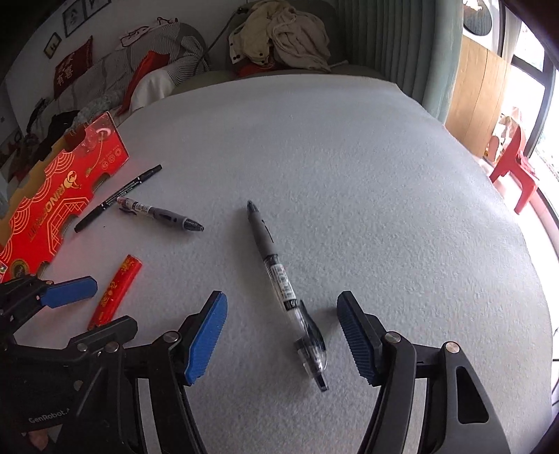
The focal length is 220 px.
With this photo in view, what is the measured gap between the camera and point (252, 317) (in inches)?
4.83

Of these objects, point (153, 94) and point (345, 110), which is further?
point (153, 94)

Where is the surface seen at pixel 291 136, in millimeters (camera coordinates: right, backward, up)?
(12, -236, 122)

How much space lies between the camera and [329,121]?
25.7cm

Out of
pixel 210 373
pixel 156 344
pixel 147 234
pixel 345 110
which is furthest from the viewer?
pixel 345 110

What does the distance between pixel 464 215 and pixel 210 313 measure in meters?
0.229

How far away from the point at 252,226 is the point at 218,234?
2.9cm

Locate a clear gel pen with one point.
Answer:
[280, 279]

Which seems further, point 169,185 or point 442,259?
point 169,185

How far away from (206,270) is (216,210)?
5.6 cm

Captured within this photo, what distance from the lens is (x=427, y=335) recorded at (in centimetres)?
10.4

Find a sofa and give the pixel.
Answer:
(339, 36)

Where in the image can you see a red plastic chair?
(514, 168)

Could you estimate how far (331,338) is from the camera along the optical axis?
11.2 cm

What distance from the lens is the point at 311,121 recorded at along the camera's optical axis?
0.259m

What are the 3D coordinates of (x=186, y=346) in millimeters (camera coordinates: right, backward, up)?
(-37, -70, -41)

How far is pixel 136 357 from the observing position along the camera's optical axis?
62 millimetres

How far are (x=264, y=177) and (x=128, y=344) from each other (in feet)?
0.597

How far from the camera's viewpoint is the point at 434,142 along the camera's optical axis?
0.748 ft

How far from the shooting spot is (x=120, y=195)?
0.198 meters
